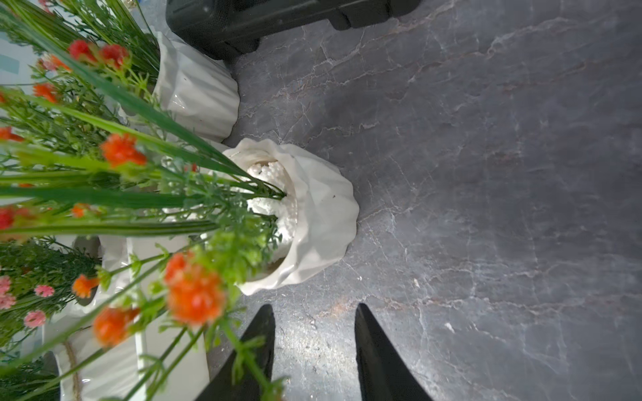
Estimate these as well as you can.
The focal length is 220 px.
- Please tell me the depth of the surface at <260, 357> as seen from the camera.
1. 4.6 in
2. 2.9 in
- 2. 2.9 in
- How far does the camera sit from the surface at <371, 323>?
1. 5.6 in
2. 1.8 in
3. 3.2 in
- 3. 3.2 in
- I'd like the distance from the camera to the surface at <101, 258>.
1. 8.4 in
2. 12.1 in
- 1. 8.4 in
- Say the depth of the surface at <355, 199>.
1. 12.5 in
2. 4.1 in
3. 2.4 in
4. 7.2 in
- 4. 7.2 in
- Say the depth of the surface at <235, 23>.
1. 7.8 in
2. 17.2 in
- 1. 7.8 in
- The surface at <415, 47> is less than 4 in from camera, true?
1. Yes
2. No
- 2. No
